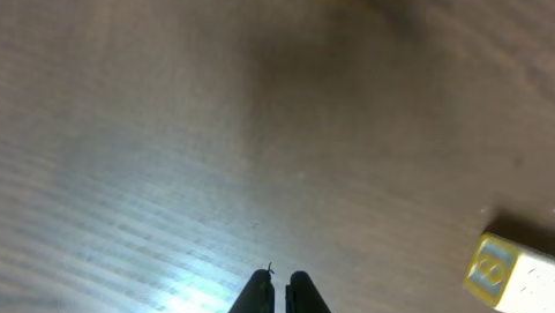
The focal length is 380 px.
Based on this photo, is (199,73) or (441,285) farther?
(441,285)

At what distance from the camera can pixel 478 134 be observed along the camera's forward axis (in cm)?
19.4

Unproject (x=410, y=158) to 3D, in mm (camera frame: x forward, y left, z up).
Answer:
(192, -68, -1)

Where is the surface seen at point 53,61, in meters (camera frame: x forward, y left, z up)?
(0.172, 0.103, 0.043)

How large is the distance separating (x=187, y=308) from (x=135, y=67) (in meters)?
0.121

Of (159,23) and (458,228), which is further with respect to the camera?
(458,228)

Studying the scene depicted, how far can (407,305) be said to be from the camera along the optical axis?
0.658ft

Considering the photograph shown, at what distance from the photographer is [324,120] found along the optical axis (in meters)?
0.186

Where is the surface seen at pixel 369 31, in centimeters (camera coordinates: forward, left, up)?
(18.3, -4.5, 6.1)

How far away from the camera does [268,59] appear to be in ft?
0.592

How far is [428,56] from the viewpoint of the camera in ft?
0.615

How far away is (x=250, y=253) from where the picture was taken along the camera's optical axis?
0.621 feet

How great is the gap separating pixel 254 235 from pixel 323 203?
0.038 metres

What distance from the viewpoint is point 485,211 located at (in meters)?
0.199

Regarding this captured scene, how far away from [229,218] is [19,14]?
0.134 m

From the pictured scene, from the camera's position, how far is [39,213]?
0.178m

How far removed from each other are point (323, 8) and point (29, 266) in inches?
7.42

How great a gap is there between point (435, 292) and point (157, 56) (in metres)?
0.188

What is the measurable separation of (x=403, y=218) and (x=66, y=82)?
0.178 metres

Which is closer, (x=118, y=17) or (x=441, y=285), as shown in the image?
(x=118, y=17)

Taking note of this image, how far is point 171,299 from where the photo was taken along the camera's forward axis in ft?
0.617
